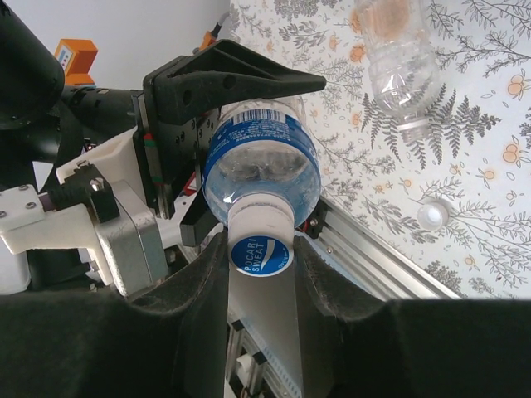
In a photo editor, should I drag the white cap @ x=260, y=242 right or left to bring it horizontally closer to the loose cap @ x=431, y=215?
Answer: right
With x increasing rightward, is the step dx from the image centre to the loose cap @ x=431, y=215 positive?
Answer: yes
Consider two claims. First: the white cap @ x=260, y=242 is farther from the lens than the loose cap @ x=431, y=215. Second: the loose cap @ x=431, y=215 is farther from the lens than the white cap @ x=260, y=242. Which one is correct, the first claim or the second claim?
Answer: the second claim
To make 'the white cap @ x=260, y=242 is ___ the camera than the loose cap @ x=431, y=215' false, which would you put in the blank, closer to or farther from?
Answer: farther from
